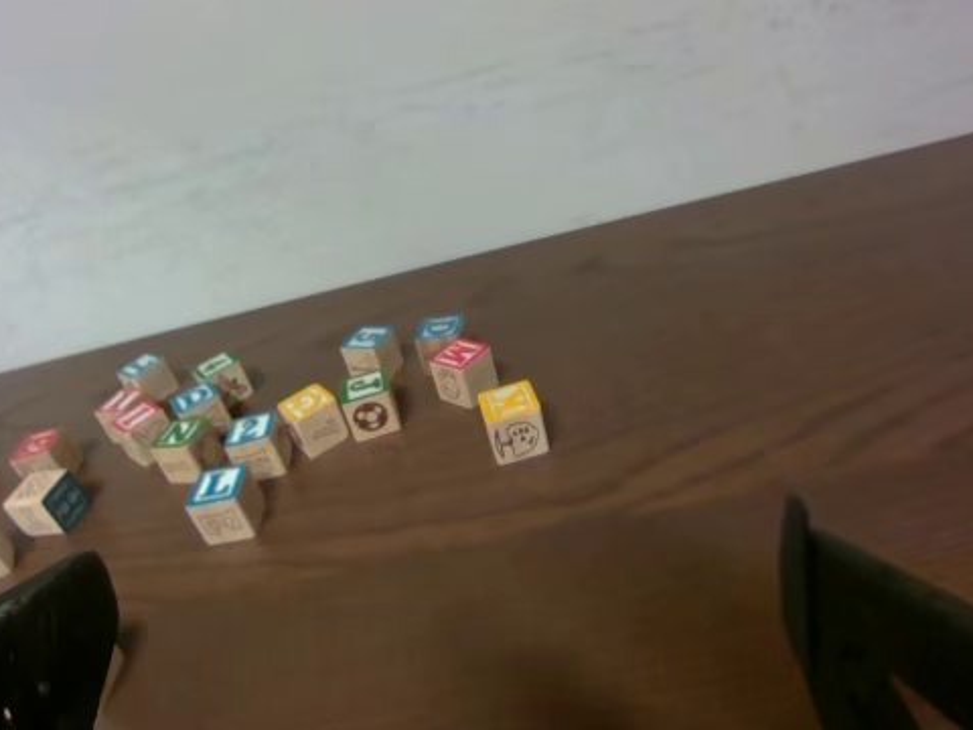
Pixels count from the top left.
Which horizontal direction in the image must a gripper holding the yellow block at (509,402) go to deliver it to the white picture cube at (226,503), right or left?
Left
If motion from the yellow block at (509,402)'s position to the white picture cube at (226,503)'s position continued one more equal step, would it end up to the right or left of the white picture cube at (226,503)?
Left
